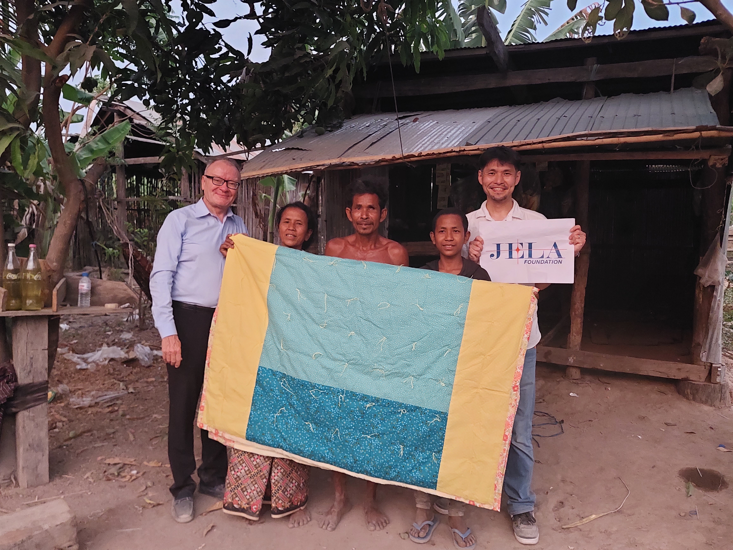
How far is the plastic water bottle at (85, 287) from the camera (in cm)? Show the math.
Edge pixels: (85, 271), (83, 307)
Physical size ≈ 21.4 cm
Apparent size = sqrt((85 - 83)^2 + (307 - 271)^2) = 36 px
Focal length ≈ 520 px
Distance from the camera = focal length * physical size / apparent size = 520 * 21.4 / 36 = 309.1 cm
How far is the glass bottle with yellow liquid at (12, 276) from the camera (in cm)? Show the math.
Edge pixels: (12, 243), (12, 310)
Physical size ≈ 38.3 cm
Apparent size = 310 - 243 = 67 px
Distance from the camera = focal length * physical size / apparent size = 520 * 38.3 / 67 = 297.3 cm
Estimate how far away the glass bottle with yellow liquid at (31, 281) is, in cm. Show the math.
Edge pixels: (30, 244), (33, 310)
Physical size ≈ 38.1 cm
Apparent size = sqrt((33 - 30)^2 + (310 - 244)^2) = 66 px
Distance from the camera = focal length * physical size / apparent size = 520 * 38.1 / 66 = 300.2 cm
